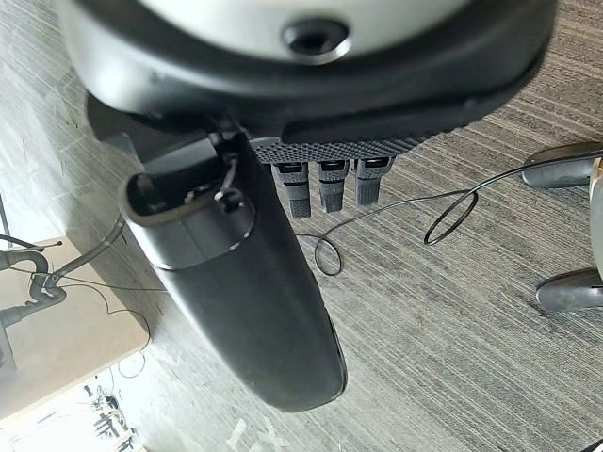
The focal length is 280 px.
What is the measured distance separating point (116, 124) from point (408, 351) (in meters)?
0.765

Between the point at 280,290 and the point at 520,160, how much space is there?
0.585 meters

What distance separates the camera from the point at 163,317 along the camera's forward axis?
1370 mm

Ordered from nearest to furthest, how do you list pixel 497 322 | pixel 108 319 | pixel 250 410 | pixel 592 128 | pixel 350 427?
1. pixel 592 128
2. pixel 497 322
3. pixel 350 427
4. pixel 250 410
5. pixel 108 319

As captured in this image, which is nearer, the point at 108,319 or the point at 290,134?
the point at 290,134

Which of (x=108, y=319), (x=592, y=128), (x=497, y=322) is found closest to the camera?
(x=592, y=128)

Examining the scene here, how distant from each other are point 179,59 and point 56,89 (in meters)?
1.810

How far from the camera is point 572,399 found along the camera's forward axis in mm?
538

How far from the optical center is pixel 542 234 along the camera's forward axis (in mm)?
507

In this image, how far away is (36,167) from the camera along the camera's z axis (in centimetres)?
168.1

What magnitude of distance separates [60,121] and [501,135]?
177.6 centimetres

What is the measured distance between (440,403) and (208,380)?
3.283 ft

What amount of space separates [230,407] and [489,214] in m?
1.250

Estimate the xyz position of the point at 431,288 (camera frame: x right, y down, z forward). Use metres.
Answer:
(0.288, 0.117, 0.628)

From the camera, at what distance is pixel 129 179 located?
0.216 feet

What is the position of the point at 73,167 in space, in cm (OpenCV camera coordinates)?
(-113.1, -34.0, 142.3)

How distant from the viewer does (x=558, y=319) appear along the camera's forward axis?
0.526 meters

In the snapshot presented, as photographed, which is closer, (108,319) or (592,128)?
(592,128)

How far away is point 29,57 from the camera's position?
1385 millimetres

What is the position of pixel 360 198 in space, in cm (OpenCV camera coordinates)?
(3.7, -2.3, 17.7)

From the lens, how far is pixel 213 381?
1269 mm

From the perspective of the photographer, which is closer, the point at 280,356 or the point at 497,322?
the point at 280,356

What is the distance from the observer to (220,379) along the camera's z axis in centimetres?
123.2
